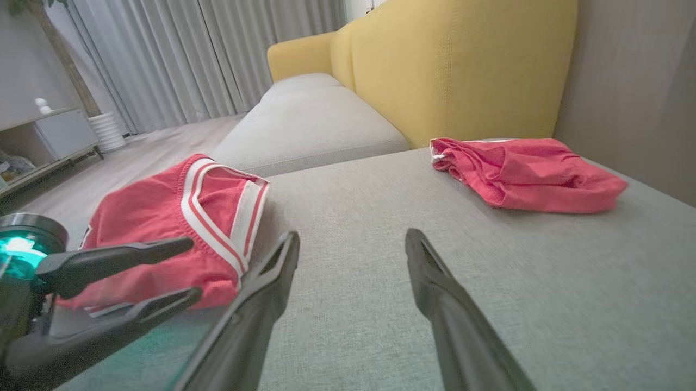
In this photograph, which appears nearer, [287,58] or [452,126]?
[452,126]

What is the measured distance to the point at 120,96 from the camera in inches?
123.09

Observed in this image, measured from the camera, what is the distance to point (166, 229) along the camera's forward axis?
211 millimetres

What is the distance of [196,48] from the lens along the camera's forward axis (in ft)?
9.95

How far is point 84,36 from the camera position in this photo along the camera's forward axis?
9.123ft

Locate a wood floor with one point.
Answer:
(163, 141)

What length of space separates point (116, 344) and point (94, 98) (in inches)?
152.87

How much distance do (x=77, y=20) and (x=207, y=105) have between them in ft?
5.04

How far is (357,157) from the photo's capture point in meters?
0.66

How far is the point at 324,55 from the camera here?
2522 mm

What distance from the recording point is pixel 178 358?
0.19 metres

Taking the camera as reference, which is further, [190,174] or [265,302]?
[190,174]

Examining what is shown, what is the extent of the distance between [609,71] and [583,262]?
0.54m

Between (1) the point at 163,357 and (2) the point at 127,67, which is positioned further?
(2) the point at 127,67

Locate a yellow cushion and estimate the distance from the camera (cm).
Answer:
(462,70), 53.3 cm

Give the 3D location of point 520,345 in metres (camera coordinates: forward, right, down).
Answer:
(0.167, 0.109, 0.081)

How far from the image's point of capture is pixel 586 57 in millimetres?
535

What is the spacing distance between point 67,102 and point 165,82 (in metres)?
1.01

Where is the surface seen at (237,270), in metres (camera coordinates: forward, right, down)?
(0.224, -0.093, 0.044)
